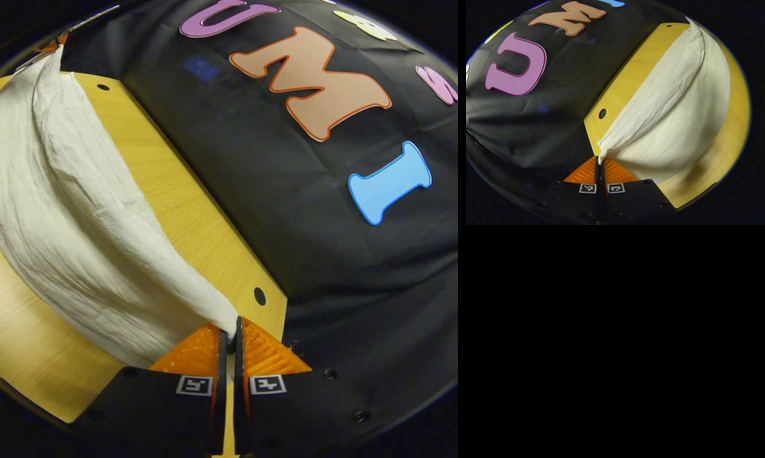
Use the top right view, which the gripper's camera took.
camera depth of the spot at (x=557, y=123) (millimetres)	438
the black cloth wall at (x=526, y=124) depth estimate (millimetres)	322
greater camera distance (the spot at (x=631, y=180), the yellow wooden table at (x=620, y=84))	yellow wooden table at (x=620, y=84)
